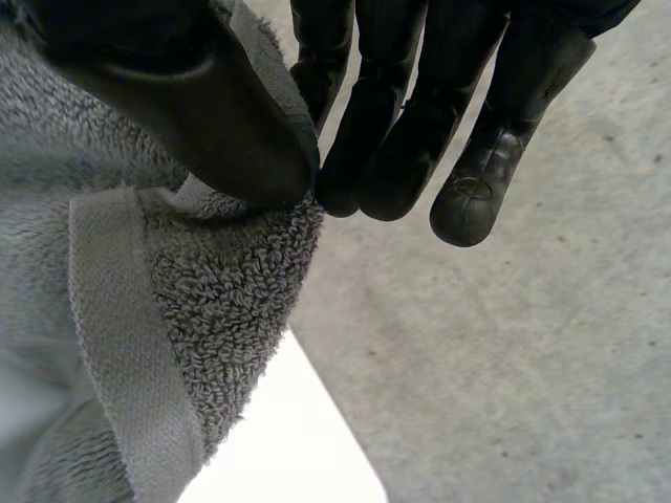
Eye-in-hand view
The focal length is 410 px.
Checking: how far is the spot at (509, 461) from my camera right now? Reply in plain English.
The camera is 0.630 meters from the spot at (509, 461).

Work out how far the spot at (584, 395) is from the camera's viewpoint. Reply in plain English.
I'd estimate 0.587 meters.

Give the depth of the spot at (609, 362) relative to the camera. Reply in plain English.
Depth: 0.573 meters.

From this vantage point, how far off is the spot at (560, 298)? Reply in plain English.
Its depth is about 0.587 meters.

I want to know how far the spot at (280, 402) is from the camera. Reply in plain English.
I'd estimate 0.591 meters.

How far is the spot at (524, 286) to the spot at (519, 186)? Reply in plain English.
roughly 0.147 meters

